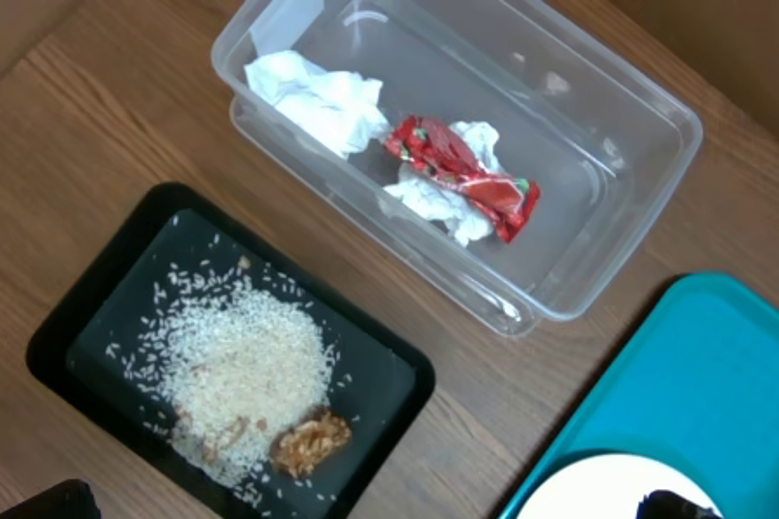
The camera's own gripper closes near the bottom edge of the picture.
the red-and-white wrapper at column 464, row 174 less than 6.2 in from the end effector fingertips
no

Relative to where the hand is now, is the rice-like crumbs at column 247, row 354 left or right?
left

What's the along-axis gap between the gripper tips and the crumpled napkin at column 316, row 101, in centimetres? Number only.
41.3

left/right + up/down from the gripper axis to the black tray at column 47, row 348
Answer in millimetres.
left 254; down 146

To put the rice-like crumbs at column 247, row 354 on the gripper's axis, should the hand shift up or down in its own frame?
down

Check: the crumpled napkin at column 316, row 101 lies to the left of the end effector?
yes

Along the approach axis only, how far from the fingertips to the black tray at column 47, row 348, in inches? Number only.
12.3

